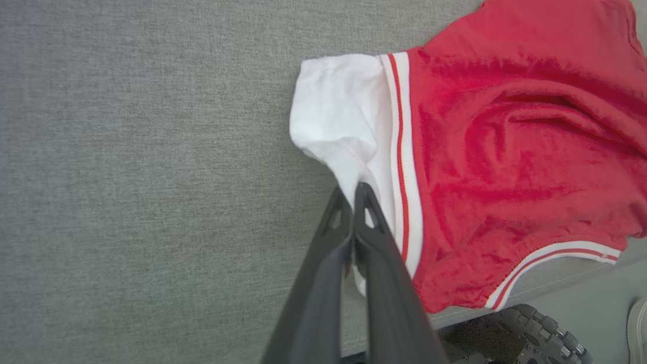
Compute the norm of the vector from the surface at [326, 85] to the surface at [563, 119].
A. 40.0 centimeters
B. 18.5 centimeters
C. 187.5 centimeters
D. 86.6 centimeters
B. 18.5 centimeters
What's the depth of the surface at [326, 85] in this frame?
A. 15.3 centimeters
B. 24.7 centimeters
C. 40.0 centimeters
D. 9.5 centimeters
A. 15.3 centimeters
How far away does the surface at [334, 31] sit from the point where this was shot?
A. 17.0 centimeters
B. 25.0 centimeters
A. 17.0 centimeters
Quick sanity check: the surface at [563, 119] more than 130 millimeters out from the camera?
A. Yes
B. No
A. Yes
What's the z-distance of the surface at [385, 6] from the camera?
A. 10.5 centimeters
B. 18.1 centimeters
B. 18.1 centimeters
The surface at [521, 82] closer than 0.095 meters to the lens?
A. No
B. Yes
A. No
